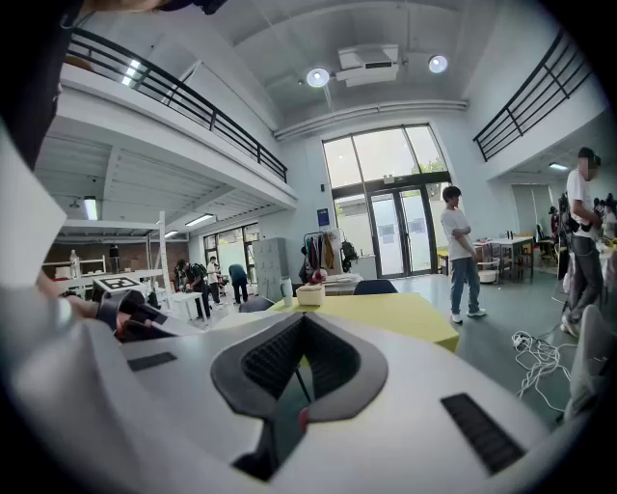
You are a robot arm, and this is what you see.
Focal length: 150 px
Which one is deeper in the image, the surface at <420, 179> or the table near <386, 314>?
surface at <420, 179>
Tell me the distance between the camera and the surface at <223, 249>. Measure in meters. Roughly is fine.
5.5
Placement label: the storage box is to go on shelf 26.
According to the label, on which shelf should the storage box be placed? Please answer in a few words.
Shelf 26
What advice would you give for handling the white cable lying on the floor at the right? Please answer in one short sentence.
Coil the cable neatly and take care not to pull it while it may be connected.
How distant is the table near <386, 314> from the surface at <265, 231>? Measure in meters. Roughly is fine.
4.2
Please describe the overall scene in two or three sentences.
The photo shows a spacious indoor workspace with a high ceiling, upper-level railings and tall glass doors at the far end. Several people are standing around the room, and a yellow-topped table is just beyond the gripper. Clothes hang on a rack near the doors, and a tangled white cable lies on the floor at the right.
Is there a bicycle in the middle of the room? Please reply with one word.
No
